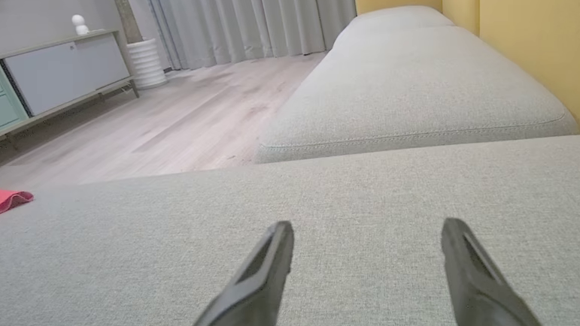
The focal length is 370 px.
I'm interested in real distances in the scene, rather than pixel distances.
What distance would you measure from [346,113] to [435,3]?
226.4 cm

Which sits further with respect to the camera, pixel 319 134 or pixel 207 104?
pixel 207 104

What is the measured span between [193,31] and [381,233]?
4.106 m

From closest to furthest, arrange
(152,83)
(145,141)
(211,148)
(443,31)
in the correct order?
1. (443,31)
2. (211,148)
3. (145,141)
4. (152,83)

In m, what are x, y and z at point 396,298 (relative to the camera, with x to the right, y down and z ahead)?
(0.064, 0.082, 0.211)

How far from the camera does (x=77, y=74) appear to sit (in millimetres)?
2658

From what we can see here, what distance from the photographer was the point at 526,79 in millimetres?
661

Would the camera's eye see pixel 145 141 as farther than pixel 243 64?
No

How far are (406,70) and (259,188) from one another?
1.764ft

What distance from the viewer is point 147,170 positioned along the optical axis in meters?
1.659

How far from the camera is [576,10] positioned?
578 mm

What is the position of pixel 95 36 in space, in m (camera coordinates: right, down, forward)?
(-1.279, -0.837, 2.824)

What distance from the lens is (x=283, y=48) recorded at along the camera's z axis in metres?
3.862

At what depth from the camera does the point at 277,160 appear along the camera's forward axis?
0.647 metres

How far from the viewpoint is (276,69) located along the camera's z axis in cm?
324.9

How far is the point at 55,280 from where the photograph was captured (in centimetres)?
32.1

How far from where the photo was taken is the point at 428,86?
2.208 ft

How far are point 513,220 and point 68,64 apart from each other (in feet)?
9.399

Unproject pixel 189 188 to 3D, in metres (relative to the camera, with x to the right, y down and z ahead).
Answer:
(-0.110, 0.030, 0.445)

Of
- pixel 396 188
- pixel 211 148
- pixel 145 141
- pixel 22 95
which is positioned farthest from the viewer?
pixel 22 95

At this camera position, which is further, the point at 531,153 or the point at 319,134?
the point at 319,134

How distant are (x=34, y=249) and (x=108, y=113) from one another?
2714mm

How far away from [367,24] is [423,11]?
387mm
